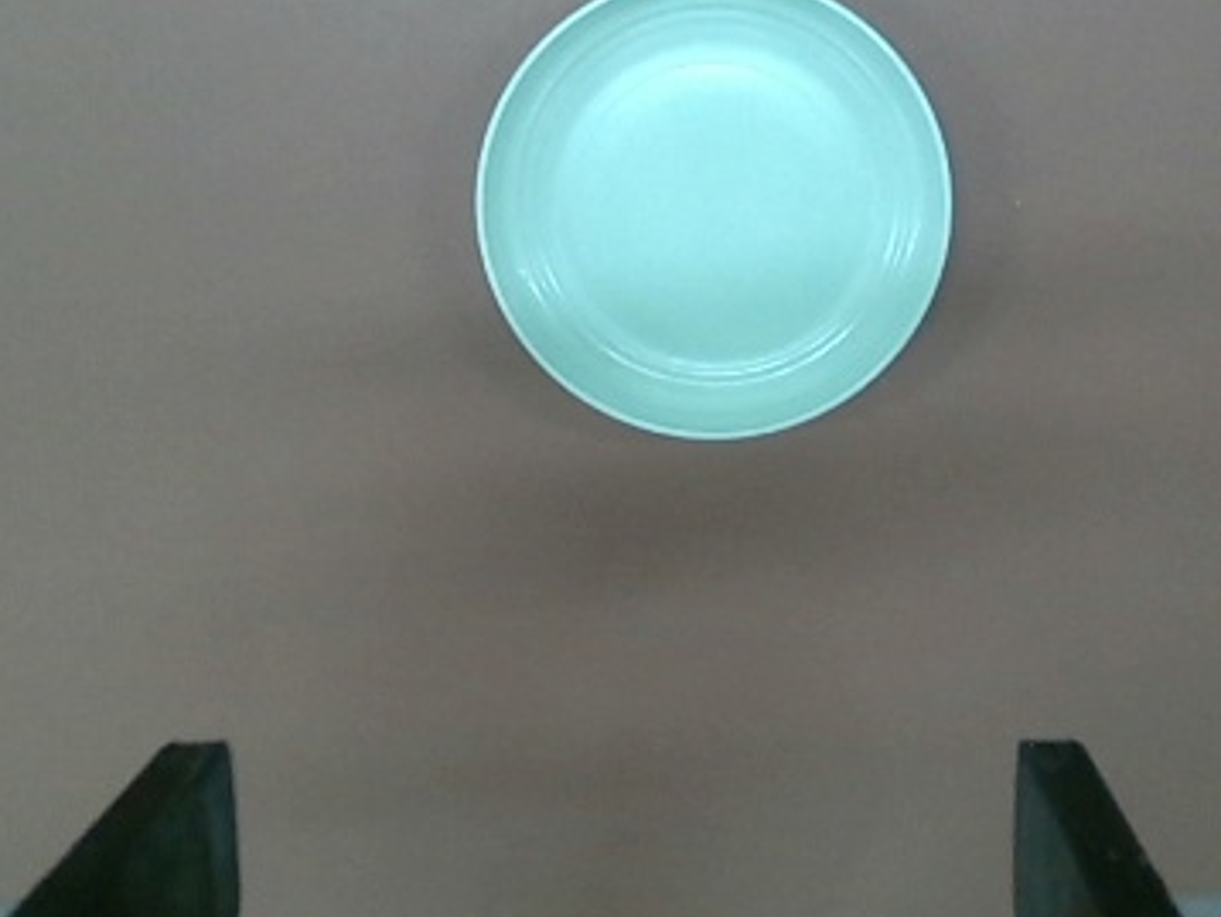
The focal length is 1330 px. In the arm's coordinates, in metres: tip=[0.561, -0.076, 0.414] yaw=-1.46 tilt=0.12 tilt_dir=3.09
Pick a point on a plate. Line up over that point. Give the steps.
Plate: pixel (714, 185)
Going straight down, the gripper lands at: (707, 214)
Offset right in the picture ~ 0.003 m
Offset up in the picture ~ 0.012 m
Picture right, in the arm's axes = (cos(yaw), sin(yaw)) = (cos(-1.46), sin(-1.46)) = (0.111, -0.994)
Picture up, in the arm's axes = (-sin(yaw), cos(yaw)) = (0.994, 0.111)
Move = offset right * picture right + offset up * picture up = 0.003 * (0.111, -0.994) + 0.012 * (0.994, 0.111) = (0.012, -0.002) m
Target = tip + move = (0.561, -0.076) + (0.012, -0.002) = (0.573, -0.078) m
Distance to move = sqrt(0.012**2 + (-0.002)**2) = 0.012 m
Lined up to begin with (within 0.02 m)? 0.012 < 0.02, so yes
